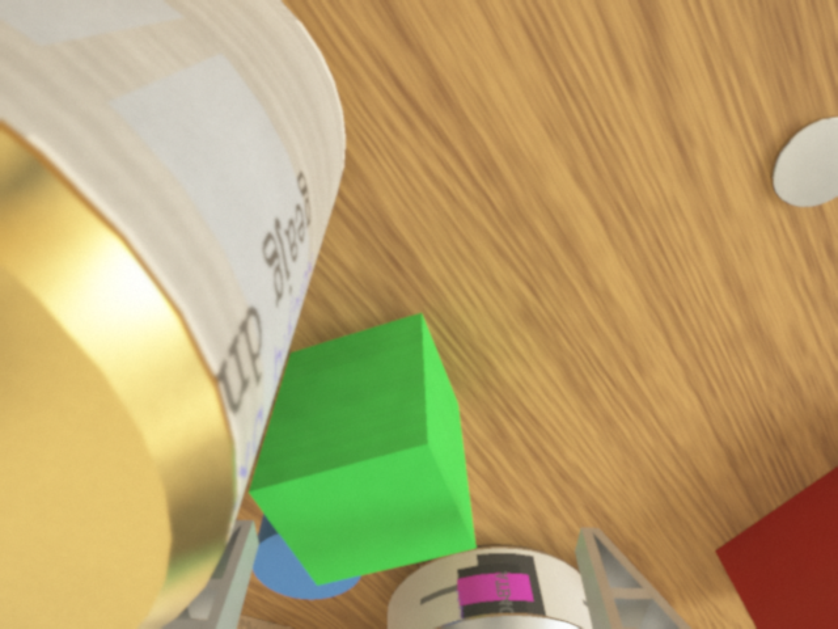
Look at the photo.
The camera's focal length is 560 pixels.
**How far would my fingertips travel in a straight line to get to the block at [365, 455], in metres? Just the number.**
0.020

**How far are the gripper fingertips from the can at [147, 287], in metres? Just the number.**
0.094

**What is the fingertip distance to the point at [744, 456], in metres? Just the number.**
0.139

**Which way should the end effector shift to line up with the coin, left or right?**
right

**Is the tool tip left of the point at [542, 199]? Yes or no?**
Yes.

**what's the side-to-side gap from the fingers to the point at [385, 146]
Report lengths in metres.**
left by 0.009

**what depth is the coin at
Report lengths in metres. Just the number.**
0.141

